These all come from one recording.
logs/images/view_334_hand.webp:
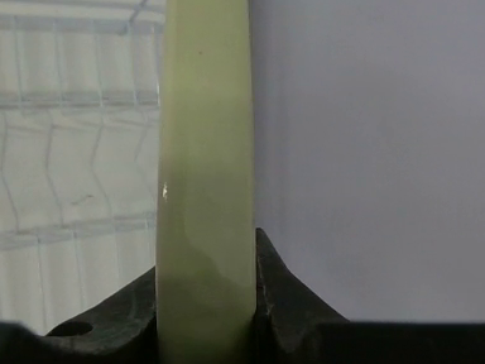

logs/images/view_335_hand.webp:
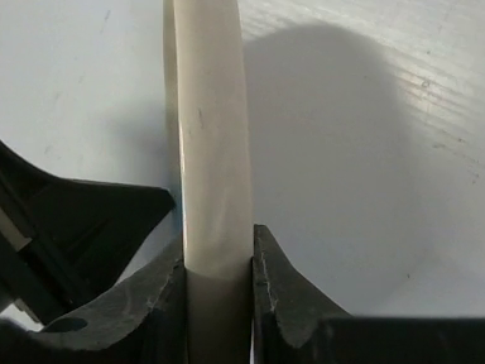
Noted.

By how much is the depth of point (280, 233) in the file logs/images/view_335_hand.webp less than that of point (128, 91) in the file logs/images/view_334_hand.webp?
16.6 cm.
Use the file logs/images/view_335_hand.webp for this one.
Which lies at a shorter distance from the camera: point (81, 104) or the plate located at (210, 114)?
The plate located at (210, 114).
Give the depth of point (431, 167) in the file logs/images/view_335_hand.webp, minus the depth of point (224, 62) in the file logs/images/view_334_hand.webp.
14.4 cm.
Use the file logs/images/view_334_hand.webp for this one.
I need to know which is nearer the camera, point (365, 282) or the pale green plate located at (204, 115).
The pale green plate located at (204, 115).
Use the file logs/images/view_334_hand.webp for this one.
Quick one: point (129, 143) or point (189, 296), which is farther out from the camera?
Point (129, 143).
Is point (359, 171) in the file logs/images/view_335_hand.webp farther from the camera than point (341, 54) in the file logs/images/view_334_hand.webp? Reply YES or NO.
NO.
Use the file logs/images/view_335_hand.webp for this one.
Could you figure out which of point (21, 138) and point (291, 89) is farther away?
Point (21, 138).
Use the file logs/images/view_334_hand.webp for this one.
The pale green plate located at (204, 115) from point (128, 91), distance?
37.0 cm.
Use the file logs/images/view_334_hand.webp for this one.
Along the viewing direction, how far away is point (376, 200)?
34.6 cm.
